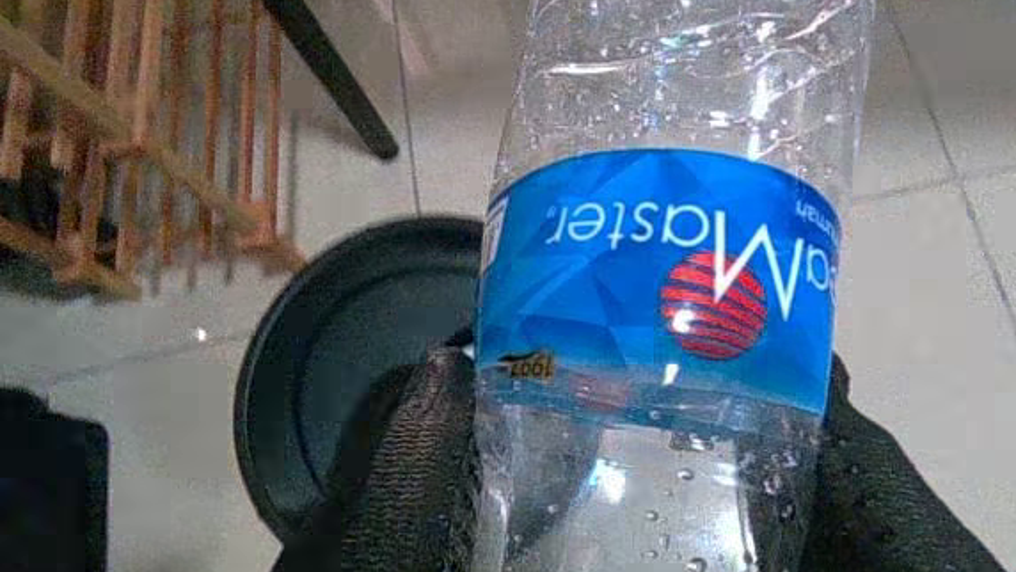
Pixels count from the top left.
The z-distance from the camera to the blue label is 7 cm.
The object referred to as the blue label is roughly 4 cm long.
